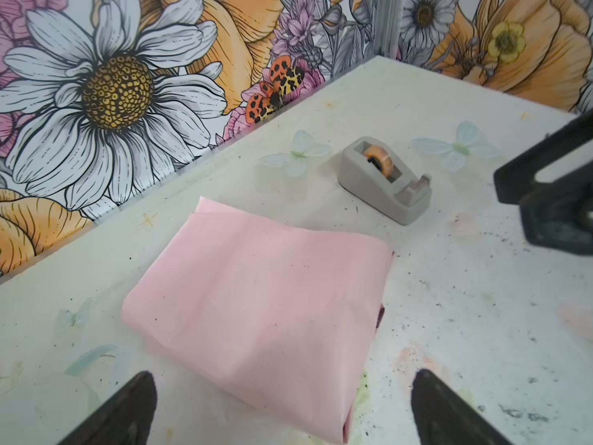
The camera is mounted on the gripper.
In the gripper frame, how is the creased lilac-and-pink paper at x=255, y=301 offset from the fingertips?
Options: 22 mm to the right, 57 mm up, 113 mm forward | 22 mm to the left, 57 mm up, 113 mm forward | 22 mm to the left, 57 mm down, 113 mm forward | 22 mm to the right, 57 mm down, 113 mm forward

22 mm to the left, 57 mm down, 113 mm forward

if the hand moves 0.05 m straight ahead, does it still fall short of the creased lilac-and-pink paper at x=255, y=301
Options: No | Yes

Yes

